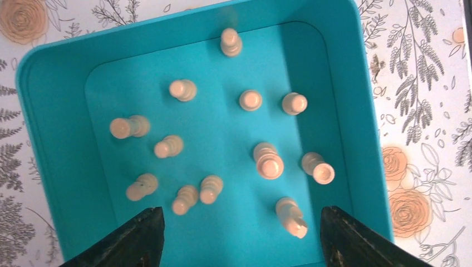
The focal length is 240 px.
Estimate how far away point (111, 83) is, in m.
0.18
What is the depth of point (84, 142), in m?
0.17
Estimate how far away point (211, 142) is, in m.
0.18
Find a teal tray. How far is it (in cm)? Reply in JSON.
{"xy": [96, 78], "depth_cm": 18.2}
